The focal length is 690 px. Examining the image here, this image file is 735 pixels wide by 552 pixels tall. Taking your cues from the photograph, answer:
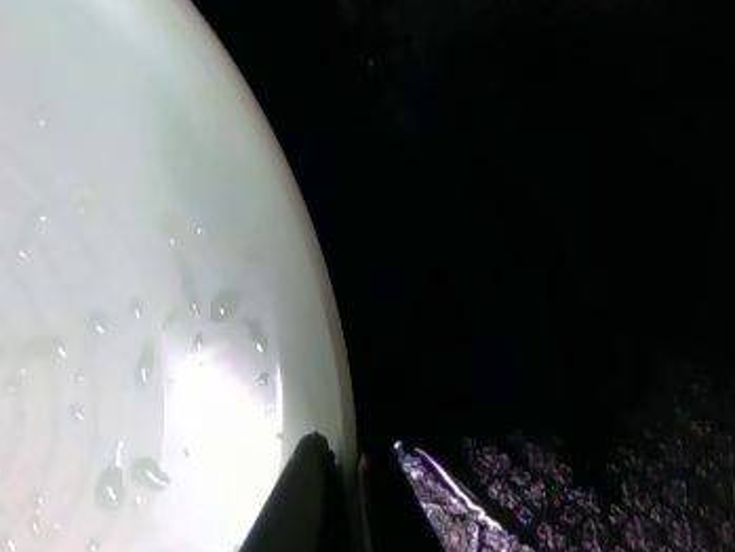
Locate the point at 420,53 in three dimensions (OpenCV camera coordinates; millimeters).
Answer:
(7, -32, 96)

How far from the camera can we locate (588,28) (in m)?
0.092

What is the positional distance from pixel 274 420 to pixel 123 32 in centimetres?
6.2

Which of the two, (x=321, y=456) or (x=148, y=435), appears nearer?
(x=321, y=456)

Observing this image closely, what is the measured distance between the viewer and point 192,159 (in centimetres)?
10.0

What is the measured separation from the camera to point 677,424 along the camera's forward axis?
9.9 cm

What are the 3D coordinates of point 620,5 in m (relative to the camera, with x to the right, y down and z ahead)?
(0.033, -0.036, 0.090)

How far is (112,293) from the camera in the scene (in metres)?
0.106

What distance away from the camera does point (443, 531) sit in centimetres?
10.9

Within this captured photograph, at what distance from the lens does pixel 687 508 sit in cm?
10.1

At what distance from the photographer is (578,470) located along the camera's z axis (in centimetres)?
10.3

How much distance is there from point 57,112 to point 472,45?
6.3 centimetres

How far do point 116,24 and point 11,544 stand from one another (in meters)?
0.091

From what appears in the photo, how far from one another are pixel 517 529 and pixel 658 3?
0.255 ft

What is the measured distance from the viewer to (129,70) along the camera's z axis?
98mm

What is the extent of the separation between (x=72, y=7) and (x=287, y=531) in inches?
3.16

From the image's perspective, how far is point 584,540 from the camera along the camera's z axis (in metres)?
0.105

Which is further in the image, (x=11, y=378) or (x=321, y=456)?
(x=11, y=378)

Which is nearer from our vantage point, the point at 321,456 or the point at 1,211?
the point at 321,456

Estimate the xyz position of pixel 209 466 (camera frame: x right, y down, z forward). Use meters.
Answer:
(-0.025, 0.030, 0.109)

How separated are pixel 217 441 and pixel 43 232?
0.142ft
